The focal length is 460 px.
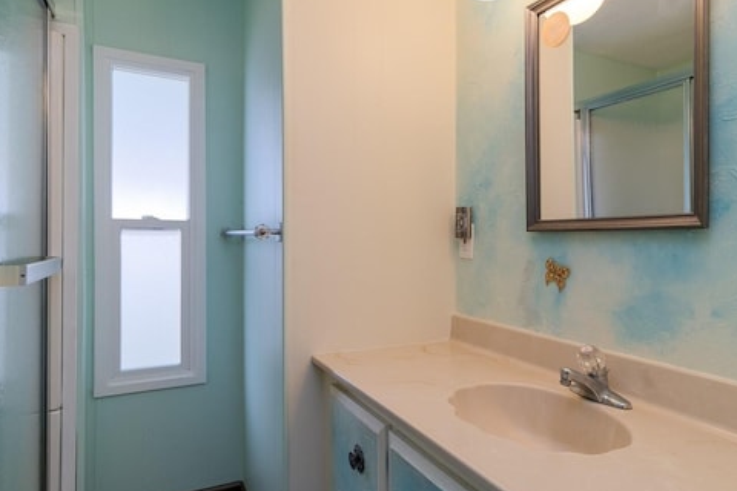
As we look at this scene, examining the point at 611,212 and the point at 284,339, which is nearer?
the point at 611,212

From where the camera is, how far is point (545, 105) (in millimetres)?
1300

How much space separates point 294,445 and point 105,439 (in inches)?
42.3

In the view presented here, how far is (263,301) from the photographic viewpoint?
1.80 metres

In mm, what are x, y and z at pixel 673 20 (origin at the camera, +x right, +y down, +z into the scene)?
(684, -504, 963)

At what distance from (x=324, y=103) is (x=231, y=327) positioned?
1.24 meters

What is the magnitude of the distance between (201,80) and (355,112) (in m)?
1.02

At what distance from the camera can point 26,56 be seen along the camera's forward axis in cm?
141

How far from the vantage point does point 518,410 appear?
3.84ft

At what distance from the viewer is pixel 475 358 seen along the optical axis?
4.75ft

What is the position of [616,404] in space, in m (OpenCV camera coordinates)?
(0.57, 0.36, 1.00)

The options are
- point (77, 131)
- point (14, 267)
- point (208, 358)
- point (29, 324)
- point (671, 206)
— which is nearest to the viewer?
point (671, 206)

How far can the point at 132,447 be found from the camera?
6.96 ft

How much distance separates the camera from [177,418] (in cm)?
218

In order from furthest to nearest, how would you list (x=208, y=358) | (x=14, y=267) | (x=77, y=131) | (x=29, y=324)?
(x=208, y=358)
(x=77, y=131)
(x=29, y=324)
(x=14, y=267)

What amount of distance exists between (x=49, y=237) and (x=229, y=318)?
0.80 m

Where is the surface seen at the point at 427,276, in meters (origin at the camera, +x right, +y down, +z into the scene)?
(0.22, 0.11, 1.66)

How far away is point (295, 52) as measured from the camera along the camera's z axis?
1.48 meters

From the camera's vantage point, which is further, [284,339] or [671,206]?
[284,339]

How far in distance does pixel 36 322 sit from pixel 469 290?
139 centimetres

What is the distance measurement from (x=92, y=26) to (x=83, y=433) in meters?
1.65

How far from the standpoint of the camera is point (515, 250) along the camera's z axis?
141 cm
